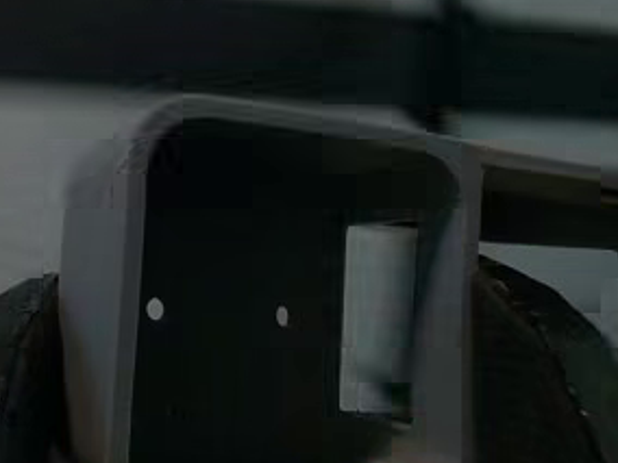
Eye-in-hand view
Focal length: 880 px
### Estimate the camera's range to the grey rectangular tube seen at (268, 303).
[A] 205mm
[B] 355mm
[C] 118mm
C

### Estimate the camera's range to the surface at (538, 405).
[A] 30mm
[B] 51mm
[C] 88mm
C

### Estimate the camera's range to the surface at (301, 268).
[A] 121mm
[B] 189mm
A

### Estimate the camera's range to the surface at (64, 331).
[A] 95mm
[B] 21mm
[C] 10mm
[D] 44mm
A

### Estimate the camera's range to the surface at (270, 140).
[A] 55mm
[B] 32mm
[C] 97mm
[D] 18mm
C

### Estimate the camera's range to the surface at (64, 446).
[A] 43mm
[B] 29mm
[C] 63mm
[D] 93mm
D

